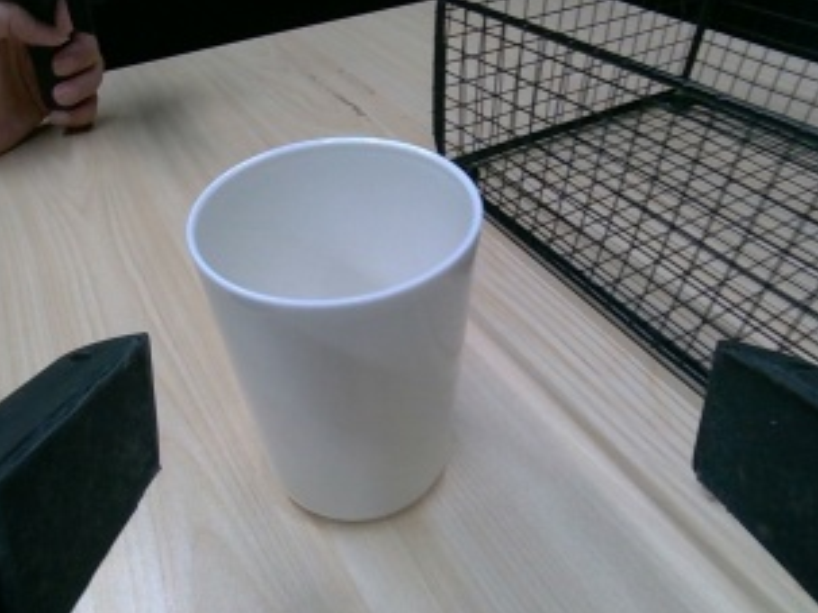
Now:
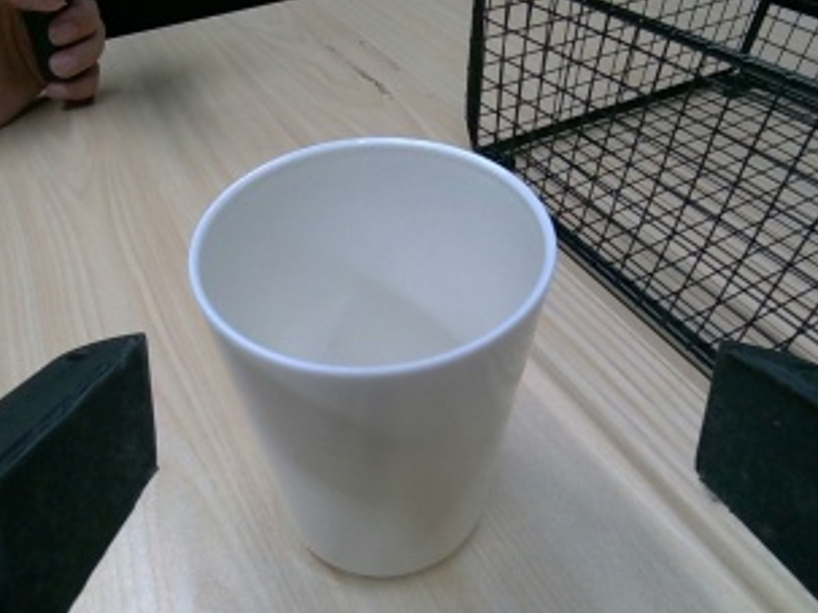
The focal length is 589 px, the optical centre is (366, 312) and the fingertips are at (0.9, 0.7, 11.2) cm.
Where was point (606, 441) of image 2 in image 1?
[563, 413]
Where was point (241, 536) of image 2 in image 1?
[232, 493]
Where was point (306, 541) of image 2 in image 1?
[289, 492]
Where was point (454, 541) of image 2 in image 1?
[420, 488]
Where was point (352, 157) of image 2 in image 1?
[321, 152]
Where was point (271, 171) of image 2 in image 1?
[255, 164]
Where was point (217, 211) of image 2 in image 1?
[208, 194]
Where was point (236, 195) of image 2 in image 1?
[224, 182]
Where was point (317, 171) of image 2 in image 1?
[293, 165]
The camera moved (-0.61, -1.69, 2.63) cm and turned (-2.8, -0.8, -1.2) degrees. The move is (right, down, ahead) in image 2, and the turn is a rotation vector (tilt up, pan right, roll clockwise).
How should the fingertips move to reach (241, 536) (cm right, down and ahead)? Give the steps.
Match in image 1: (232, 493)
Lens distortion: small
Without the rotation = (232, 493) rotated by (2.8, 0.8, 1.2) degrees = (239, 459)
Shift in y = 459 - 536 = -77 px
Pixels from centre = 459 - 312 = 147 px
Depth = (focal length * move down - pixels from centre * move ahead) / shift = (589 * (-1.69) - 147 * 2.63) / (-77) = (-995.41 - 386.61) / (-77) = -1382.02 / (-77) = 17.9 cm
Right of the camera = (x - centre x) * depth / focal length = (241 - 366) * 17.9 / 589 = -3.8 cm
Down from the camera = (y - centre y) * depth / focal length = (536 - 312) * 17.9 / 589 = 6.8 cm
From the fingertips = (right, down, depth) - fingertips = (-3.8, 6.8, 17.9) - (0.9, 0.7, 11.2) = (-4.7, 6.1, 6.7) cm
Would the fingertips close on that exact spot? no
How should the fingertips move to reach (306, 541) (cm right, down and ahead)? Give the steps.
Match in image 1: (289, 492)
Lens distortion: small
Without the rotation = (289, 492) rotated by (2.8, 0.8, 1.2) degrees = (295, 459)
Shift in y = 459 - 541 = -82 px
Pixels from centre = 459 - 312 = 147 px
Depth = (focal length * move down - pixels from centre * move ahead) / shift = (589 * (-1.69) - 147 * 2.63) / (-82) = (-995.41 - 386.61) / (-82) = -1382.02 / (-82) = 16.9 cm
Right of the camera = (x - centre x) * depth / focal length = (306 - 366) * 16.9 / 589 = -1.7 cm
Down from the camera = (y - centre y) * depth / focal length = (541 - 312) * 16.9 / 589 = 6.6 cm
From the fingertips = (right, down, depth) - fingertips = (-1.7, 6.6, 16.9) - (0.9, 0.7, 11.2) = (-2.6, 5.9, 5.7) cm
Would the fingertips close on that exact spot? no
